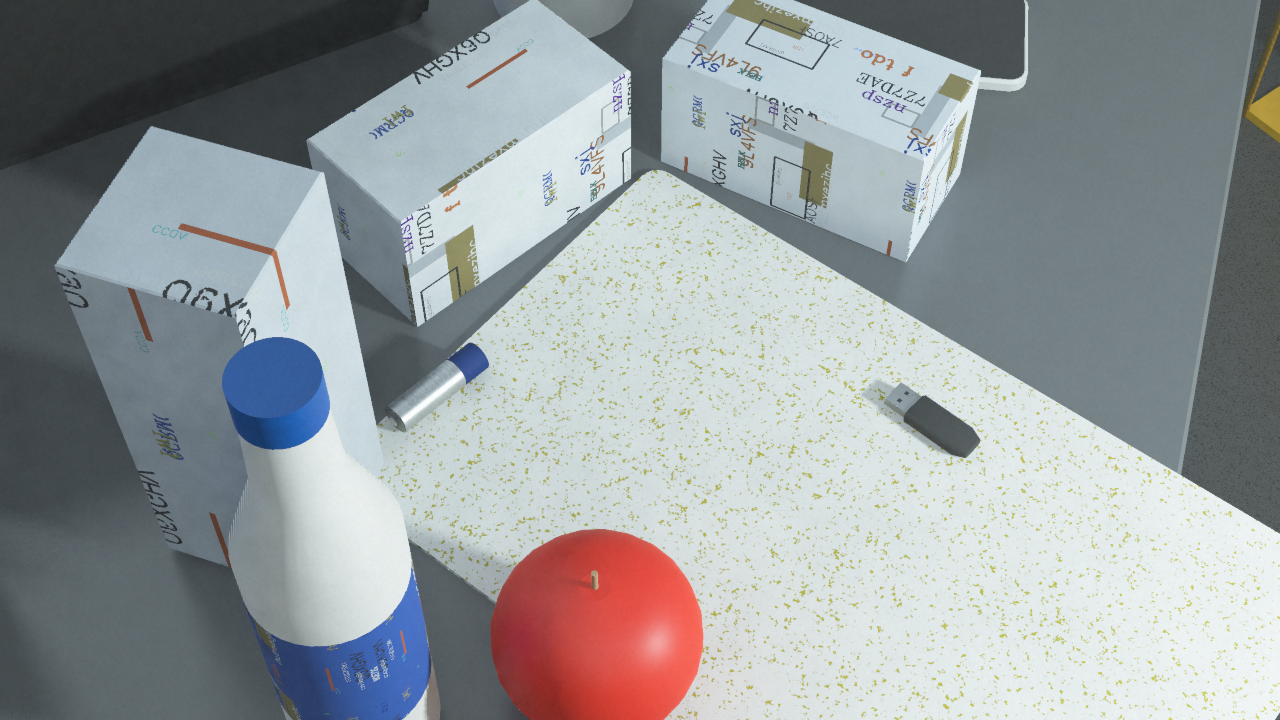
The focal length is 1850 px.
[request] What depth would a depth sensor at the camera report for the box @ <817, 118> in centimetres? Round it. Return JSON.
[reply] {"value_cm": 83}
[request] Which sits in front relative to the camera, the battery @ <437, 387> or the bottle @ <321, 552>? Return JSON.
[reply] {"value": "bottle"}
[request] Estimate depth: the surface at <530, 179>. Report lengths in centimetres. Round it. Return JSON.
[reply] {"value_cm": 84}
